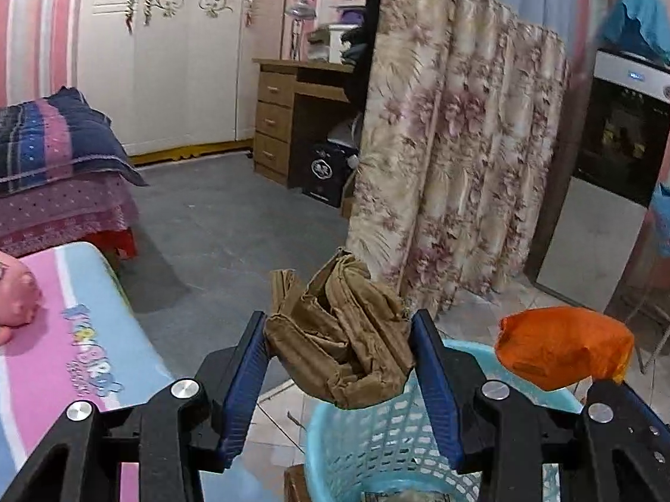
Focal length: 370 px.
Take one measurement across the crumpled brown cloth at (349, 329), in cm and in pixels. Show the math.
Actual size ≈ 4.5 cm
Endpoints: (274, 356), (409, 309)
Size in pixels = √((409 - 274)² + (356 - 309)²) = 143 px
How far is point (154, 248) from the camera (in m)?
1.382
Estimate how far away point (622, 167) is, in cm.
106.0
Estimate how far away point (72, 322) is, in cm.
30.6
